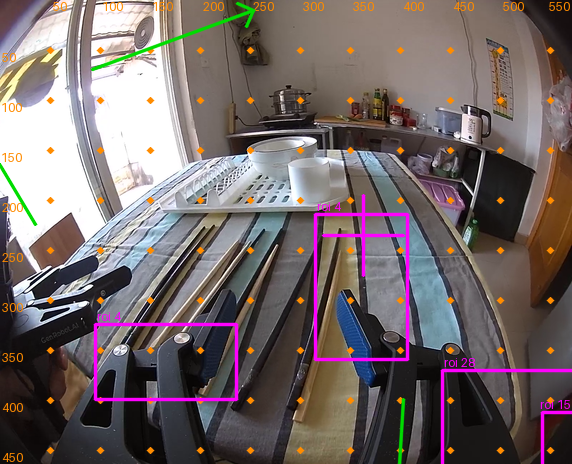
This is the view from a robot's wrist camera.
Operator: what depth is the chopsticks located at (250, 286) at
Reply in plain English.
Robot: From the viewpoint of this photo, the chopsticks located at (250, 286) is 23.0cm away.
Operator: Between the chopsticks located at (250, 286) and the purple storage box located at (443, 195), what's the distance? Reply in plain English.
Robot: Straight-line distance, the chopsticks located at (250, 286) to the purple storage box located at (443, 195): 145.4cm.
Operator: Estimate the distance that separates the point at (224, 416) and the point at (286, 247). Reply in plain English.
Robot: The distance separating the point at (224, 416) and the point at (286, 247) is roughly 20.6cm.
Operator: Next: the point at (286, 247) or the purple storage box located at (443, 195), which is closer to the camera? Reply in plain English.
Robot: The point at (286, 247) and the purple storage box located at (443, 195) differ in depth, and the closer of them is the point at (286, 247).
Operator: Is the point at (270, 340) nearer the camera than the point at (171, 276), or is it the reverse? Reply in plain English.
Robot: Between the point at (270, 340) and the point at (171, 276), the one that comes first in depth is the point at (270, 340).
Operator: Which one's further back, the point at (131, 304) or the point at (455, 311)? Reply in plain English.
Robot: As for the point at (131, 304) and the point at (455, 311), the farther away is the point at (131, 304).
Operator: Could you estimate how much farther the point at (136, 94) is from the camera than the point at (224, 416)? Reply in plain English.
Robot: From the viewpoint, the point at (136, 94) is farther than the point at (224, 416) by approximately 155.9cm.
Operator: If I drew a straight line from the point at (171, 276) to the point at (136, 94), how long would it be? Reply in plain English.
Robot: Taking depth into account, the point at (171, 276) and the point at (136, 94) are 272.9cm apart.
